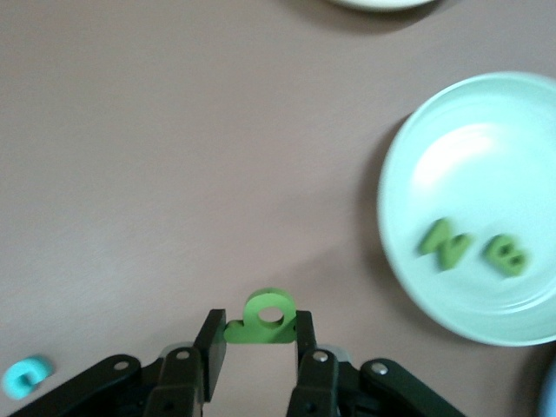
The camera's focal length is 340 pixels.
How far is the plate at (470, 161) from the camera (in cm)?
24.4
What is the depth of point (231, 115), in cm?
25.9
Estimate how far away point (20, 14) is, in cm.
25.3
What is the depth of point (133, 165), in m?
0.251
